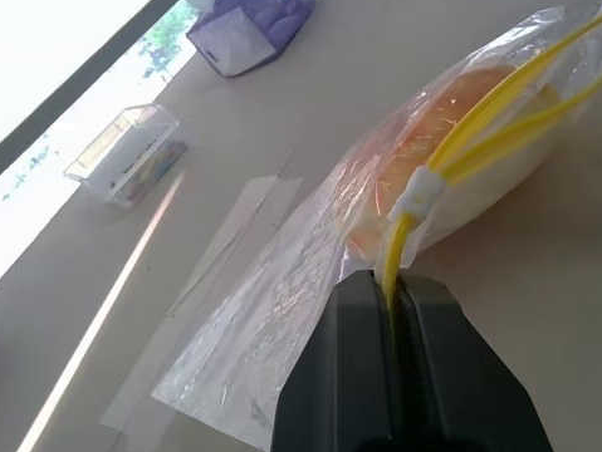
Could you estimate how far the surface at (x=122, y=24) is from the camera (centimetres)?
Close to 85.6 centimetres.

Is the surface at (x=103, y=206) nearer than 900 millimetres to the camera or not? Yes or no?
Yes.

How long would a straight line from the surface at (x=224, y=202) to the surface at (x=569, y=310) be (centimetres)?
Straight line: 25.9 centimetres.

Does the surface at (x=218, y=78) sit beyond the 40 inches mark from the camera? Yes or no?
No.

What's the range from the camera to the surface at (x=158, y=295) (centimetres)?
I'd estimate 32.8 centimetres.

